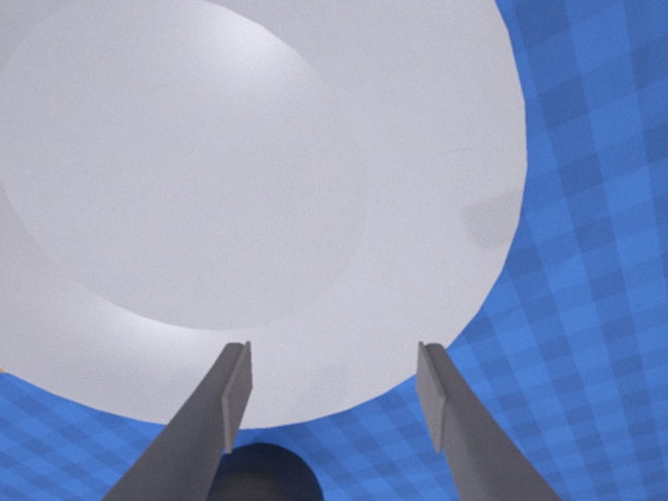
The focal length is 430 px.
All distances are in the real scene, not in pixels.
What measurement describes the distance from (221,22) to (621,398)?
227 mm

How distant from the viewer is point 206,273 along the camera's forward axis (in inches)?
6.33

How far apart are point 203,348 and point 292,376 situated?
0.038 m

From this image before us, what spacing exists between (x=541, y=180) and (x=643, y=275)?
62 mm

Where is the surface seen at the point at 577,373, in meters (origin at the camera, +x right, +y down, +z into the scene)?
(0.110, 0.055, 0.192)

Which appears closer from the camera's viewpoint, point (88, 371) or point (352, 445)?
point (88, 371)

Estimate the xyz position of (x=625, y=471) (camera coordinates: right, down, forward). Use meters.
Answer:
(0.161, 0.122, 0.235)

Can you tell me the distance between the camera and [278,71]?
121 mm

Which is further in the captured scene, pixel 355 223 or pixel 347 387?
pixel 347 387

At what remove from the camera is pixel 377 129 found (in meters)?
0.126

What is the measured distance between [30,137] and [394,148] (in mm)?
109

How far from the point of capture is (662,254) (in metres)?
0.155

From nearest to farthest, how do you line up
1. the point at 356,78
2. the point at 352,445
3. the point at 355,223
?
the point at 356,78 → the point at 355,223 → the point at 352,445

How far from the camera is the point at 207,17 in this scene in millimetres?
114

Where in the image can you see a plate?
[208,190]

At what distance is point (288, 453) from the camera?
208mm

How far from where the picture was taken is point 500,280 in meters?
0.164

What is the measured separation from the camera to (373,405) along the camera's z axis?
0.208m
